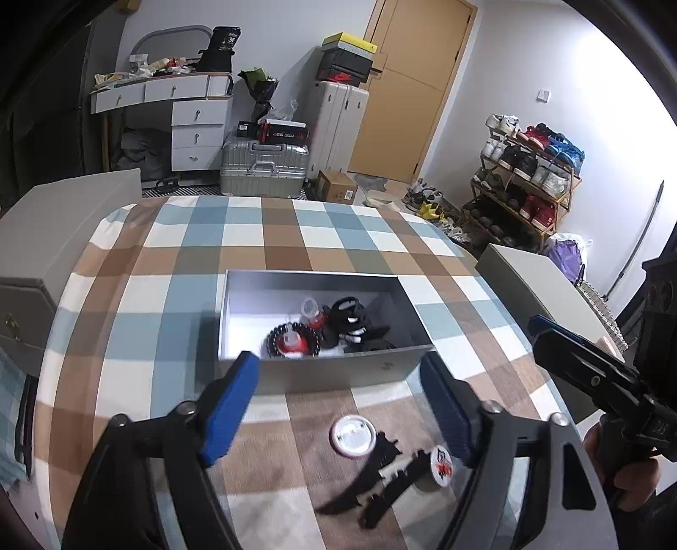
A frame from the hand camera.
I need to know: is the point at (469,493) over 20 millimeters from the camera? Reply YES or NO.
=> YES
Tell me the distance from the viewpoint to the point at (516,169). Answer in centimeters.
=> 110.4
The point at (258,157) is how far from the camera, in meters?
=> 1.200
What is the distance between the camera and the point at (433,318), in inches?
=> 13.6
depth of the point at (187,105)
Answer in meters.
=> 1.016
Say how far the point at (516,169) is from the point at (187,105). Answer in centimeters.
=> 189.8
